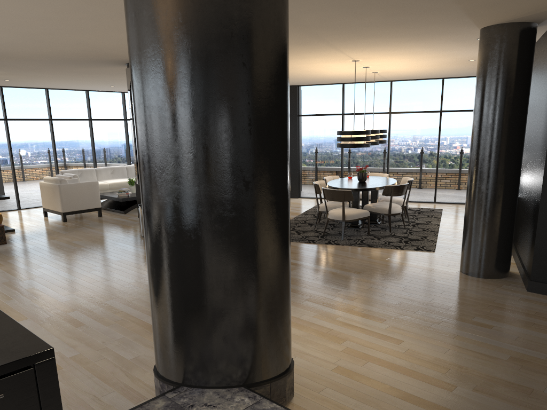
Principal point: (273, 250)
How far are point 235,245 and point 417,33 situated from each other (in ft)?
13.2

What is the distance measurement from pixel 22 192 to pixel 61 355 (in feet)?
28.3

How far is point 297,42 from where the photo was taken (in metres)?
5.74

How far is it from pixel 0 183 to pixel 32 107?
191 cm

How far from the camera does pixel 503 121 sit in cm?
503

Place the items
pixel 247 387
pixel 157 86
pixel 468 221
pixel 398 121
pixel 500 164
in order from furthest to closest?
pixel 398 121
pixel 468 221
pixel 500 164
pixel 247 387
pixel 157 86

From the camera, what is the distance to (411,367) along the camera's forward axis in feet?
11.5

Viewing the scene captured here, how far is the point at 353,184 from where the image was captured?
819 centimetres

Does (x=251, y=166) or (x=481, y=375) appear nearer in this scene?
(x=251, y=166)

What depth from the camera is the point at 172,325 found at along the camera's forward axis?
2.80 metres

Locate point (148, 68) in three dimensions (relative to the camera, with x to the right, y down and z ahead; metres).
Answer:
(-0.65, -0.95, 2.45)

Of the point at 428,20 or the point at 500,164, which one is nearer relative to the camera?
the point at 428,20

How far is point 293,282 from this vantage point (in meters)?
5.47

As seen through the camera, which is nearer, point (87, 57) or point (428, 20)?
point (428, 20)

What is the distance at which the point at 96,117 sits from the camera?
1202 cm

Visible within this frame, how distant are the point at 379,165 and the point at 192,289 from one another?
925 cm

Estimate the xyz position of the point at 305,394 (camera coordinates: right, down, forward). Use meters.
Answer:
(0.22, 0.97, 3.16)

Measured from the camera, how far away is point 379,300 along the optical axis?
4841 millimetres

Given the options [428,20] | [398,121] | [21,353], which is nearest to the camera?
[21,353]

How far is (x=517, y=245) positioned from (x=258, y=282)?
4788 mm

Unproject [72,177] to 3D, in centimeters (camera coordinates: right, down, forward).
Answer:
(-463, -168, 1088)

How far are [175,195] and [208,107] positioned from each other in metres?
0.50

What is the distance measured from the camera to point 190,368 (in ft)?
9.29
